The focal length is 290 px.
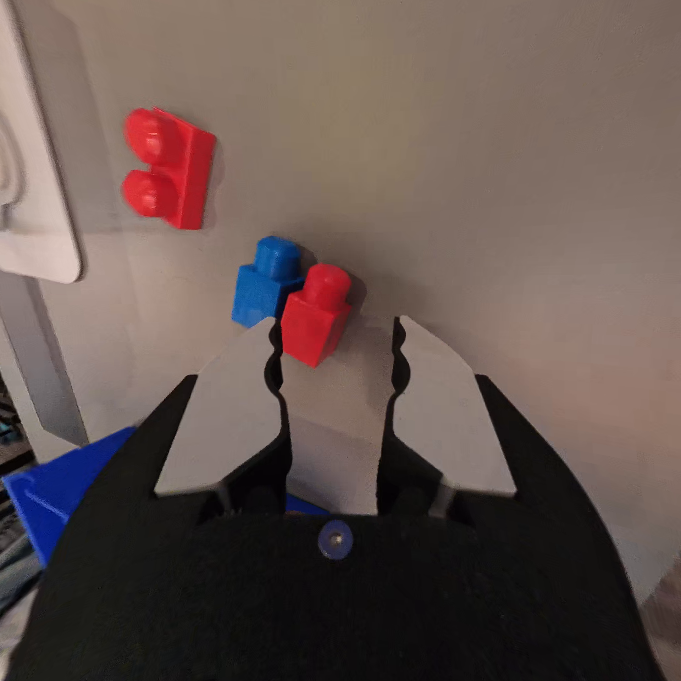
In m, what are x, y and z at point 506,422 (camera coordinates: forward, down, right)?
(0.075, 0.021, 0.044)

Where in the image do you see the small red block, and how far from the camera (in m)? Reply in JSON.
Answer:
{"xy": [313, 328], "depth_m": 0.169}

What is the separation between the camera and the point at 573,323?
5.80 inches

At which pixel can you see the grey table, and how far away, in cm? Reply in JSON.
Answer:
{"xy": [479, 184], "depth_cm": 14.2}

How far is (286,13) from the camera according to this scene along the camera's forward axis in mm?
148

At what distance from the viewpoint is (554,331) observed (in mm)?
152

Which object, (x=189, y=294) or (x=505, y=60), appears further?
(x=189, y=294)

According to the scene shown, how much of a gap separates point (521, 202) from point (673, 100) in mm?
56

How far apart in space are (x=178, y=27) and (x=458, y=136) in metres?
0.180

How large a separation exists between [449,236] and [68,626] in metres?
0.180

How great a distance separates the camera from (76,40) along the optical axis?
0.649 feet

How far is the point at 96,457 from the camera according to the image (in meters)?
0.286

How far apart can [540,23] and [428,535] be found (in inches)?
7.44

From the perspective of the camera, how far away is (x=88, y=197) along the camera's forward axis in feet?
0.804

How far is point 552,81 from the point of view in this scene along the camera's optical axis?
0.398 ft

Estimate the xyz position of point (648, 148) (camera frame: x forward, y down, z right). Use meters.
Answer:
(0.118, -0.079, 0.127)

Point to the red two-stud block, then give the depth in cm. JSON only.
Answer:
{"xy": [177, 166], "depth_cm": 17.8}

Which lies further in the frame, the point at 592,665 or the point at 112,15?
the point at 112,15

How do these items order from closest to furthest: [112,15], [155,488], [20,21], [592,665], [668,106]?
1. [592,665]
2. [155,488]
3. [668,106]
4. [112,15]
5. [20,21]

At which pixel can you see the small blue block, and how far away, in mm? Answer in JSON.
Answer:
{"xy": [258, 298], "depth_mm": 176}

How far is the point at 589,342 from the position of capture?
0.147 meters
